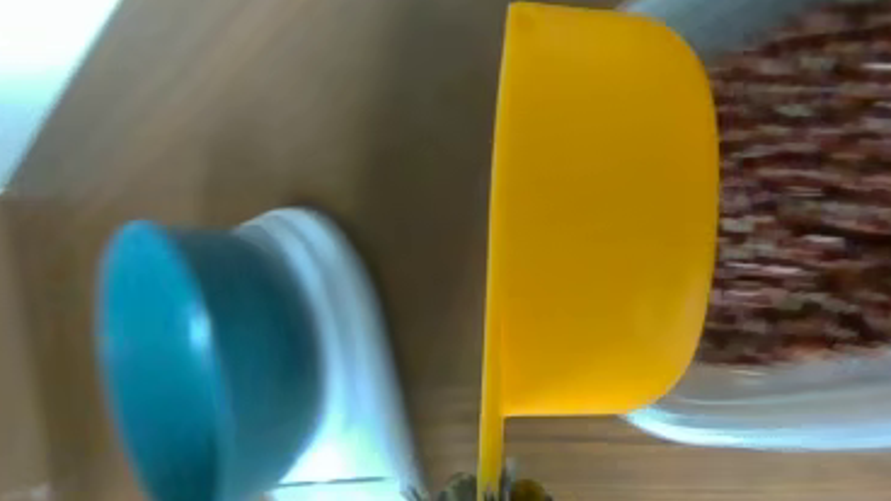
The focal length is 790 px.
Operator: In the real world, how long is the yellow scoop at (604, 180)? Tell me briefly.
Robot: 5.8 centimeters.
Operator: what is distance of the yellow scoop at (604, 180) to the camera
Tell me briefly.
Robot: About 10.3 centimeters from the camera.
